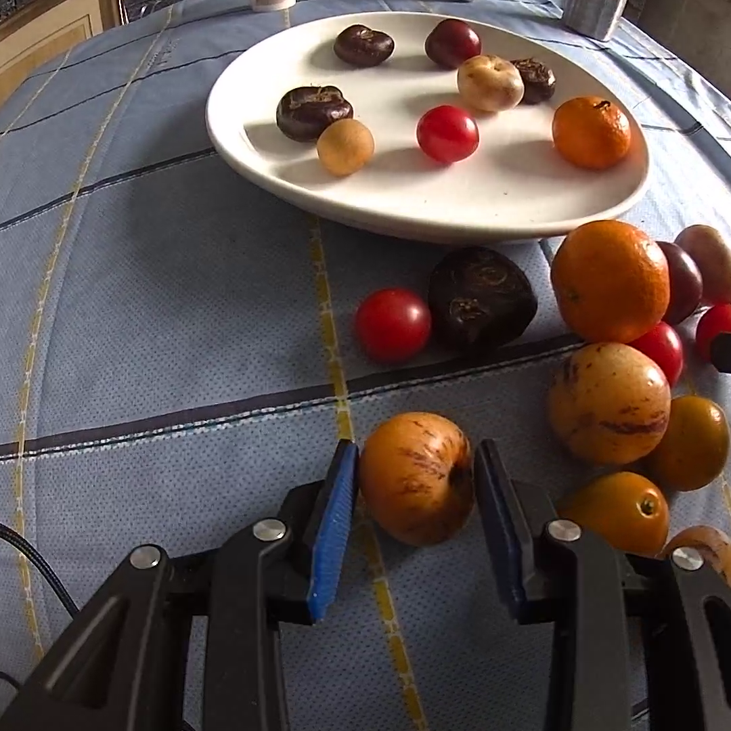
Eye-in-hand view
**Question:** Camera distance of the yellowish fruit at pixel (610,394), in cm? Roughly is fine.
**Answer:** 12 cm

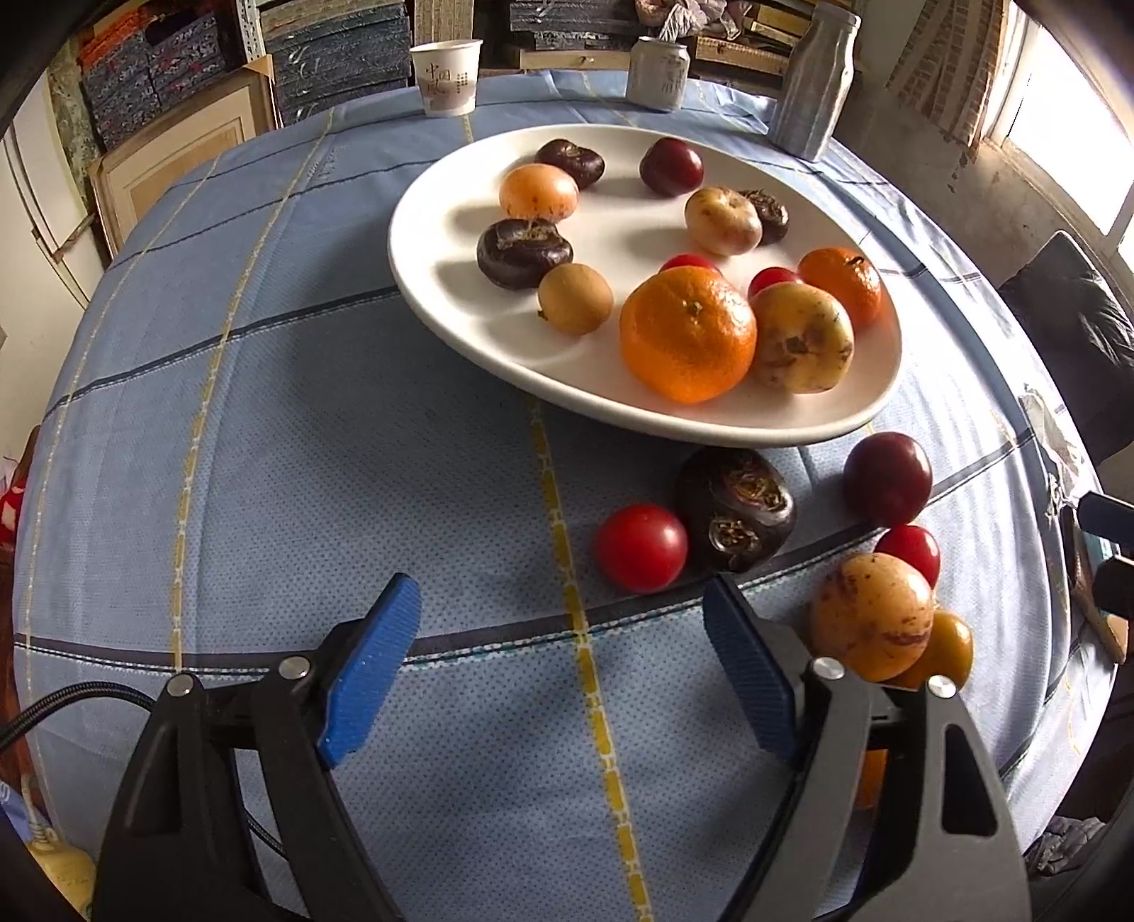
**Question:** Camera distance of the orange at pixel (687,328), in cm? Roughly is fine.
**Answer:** 12 cm

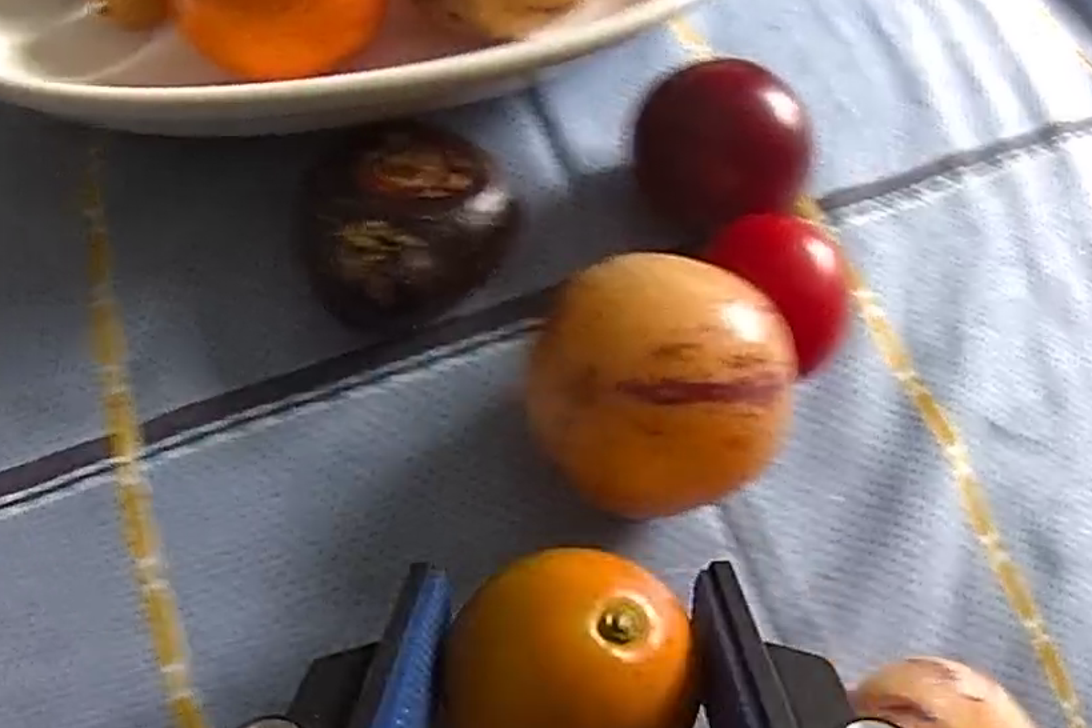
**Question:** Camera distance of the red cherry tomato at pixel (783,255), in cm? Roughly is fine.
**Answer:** 15 cm

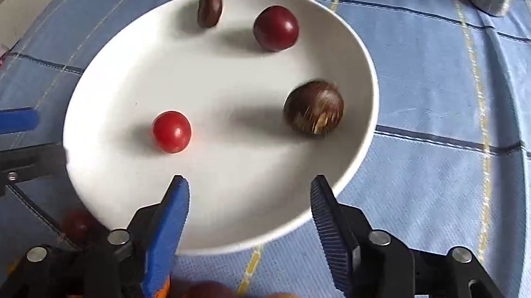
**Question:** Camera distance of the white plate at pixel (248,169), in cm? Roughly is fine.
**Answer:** 20 cm

